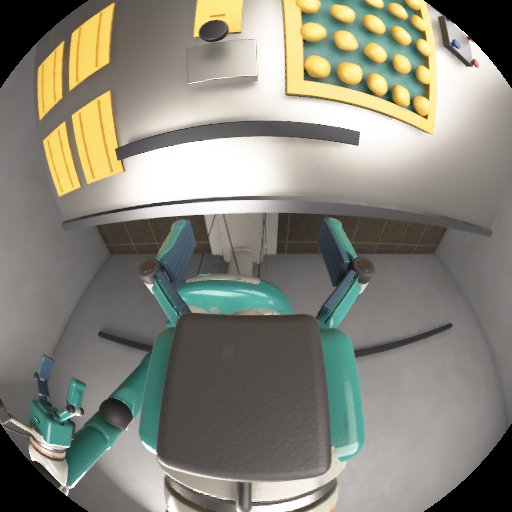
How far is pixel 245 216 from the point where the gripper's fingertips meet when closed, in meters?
1.028

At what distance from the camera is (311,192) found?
1.261 ft

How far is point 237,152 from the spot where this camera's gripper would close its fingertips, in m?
0.277

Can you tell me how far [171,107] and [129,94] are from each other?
122 millimetres

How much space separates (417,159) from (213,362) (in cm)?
55.3

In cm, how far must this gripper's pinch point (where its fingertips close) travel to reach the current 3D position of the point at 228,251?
120.7

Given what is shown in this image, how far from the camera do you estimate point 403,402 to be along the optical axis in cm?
57.3

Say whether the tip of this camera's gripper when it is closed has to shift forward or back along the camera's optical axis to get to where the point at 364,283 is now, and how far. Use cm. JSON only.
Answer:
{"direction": "back", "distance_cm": 4.5}

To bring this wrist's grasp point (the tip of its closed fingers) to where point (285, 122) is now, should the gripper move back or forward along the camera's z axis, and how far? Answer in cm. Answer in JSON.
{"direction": "forward", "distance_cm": 12.1}

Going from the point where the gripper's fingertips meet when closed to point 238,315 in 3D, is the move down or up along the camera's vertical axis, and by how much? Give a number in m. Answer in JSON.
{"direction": "down", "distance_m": 0.032}

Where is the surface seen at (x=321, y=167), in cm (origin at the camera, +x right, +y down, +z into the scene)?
(13.9, -18.8, 34.4)

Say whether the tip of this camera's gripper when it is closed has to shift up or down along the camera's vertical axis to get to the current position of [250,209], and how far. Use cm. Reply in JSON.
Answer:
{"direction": "up", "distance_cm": 8.2}

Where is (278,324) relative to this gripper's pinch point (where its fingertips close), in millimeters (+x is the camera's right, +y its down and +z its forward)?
(4, 33, -100)

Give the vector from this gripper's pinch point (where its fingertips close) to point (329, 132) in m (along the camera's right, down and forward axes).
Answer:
(0.131, -0.202, 0.125)

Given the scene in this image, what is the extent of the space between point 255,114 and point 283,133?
75mm

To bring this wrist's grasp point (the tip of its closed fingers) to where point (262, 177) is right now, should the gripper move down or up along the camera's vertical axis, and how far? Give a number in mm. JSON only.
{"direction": "up", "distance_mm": 148}

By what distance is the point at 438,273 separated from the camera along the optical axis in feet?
4.260

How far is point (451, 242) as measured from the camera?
4.028 feet

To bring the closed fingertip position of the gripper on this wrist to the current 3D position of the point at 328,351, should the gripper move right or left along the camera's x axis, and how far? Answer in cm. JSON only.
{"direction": "right", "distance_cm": 2.2}

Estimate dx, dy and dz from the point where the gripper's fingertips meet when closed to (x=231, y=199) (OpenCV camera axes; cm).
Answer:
(-5.3, -10.3, 25.0)
